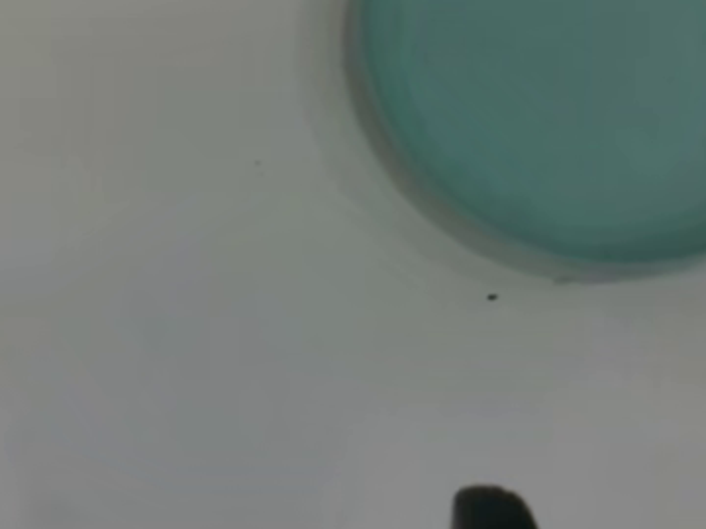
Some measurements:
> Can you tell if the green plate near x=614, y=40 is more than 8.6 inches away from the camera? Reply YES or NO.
YES
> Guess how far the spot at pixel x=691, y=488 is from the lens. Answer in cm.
44.7 centimetres
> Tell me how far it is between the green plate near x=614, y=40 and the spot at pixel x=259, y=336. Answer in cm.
18.6 centimetres
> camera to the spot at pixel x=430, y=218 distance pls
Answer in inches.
18.4 inches
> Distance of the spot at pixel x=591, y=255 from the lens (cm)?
46.5 centimetres
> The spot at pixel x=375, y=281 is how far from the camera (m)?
0.460 metres
